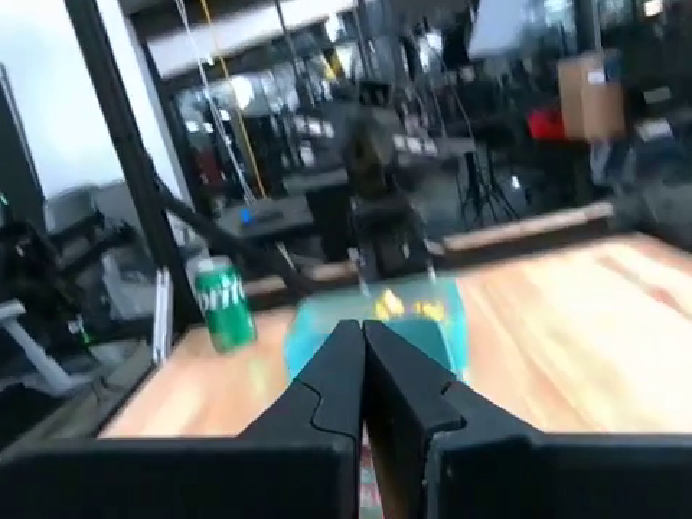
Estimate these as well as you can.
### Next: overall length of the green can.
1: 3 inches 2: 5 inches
2

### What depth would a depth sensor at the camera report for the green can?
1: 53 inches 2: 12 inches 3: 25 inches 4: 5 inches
3

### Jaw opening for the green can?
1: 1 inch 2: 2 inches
2

